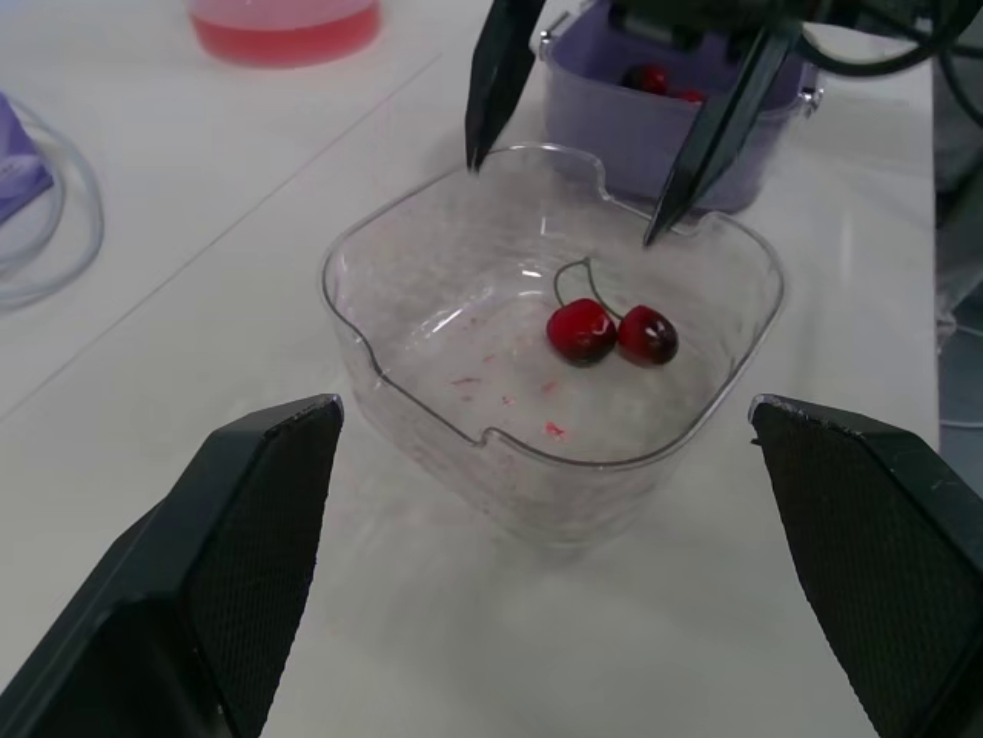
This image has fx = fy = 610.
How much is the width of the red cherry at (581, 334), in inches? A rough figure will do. 1 inch
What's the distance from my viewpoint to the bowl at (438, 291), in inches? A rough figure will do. 12 inches
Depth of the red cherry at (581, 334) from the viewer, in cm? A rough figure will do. 28 centimetres
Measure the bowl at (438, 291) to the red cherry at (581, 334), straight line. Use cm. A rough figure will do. 8 centimetres
